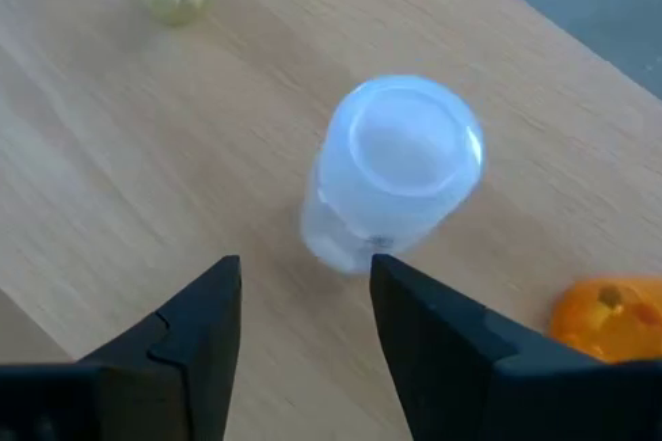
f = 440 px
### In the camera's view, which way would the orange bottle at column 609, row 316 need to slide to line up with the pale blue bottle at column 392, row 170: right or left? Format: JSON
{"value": "left"}

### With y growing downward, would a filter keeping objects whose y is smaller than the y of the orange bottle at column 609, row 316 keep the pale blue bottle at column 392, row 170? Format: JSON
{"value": "yes"}

